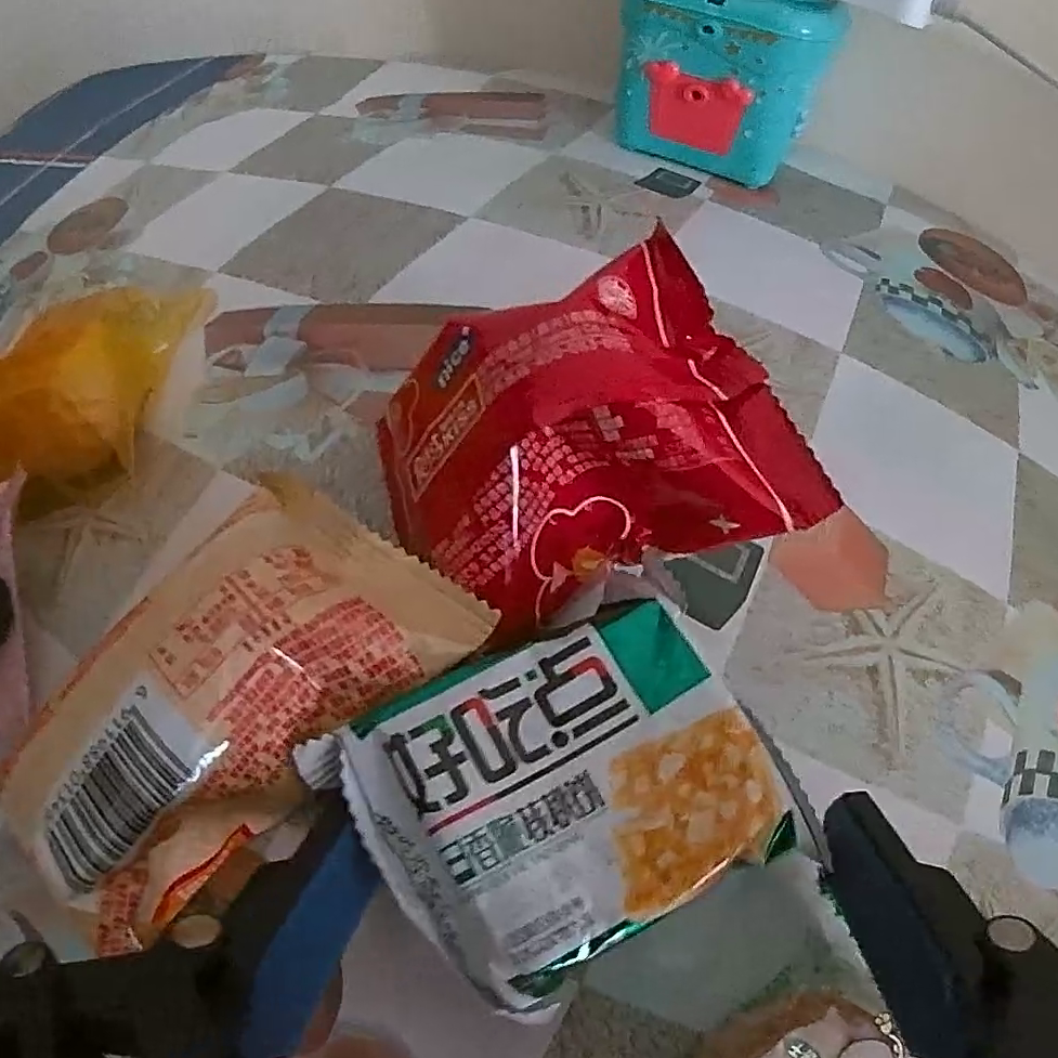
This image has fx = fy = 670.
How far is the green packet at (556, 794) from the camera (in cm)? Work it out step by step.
Physical size ≈ 5.0 cm
Edge pixels: (471, 663), (644, 928)
Apparent size = √((644 − 471)² + (928 − 663)²) = 316 px
Depth = focal length × physical size ÷ apparent size = 670 × 5.0 ÷ 316 = 10.6 cm
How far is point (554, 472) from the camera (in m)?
0.111
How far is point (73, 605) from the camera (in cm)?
12.8
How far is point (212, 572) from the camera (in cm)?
10.0
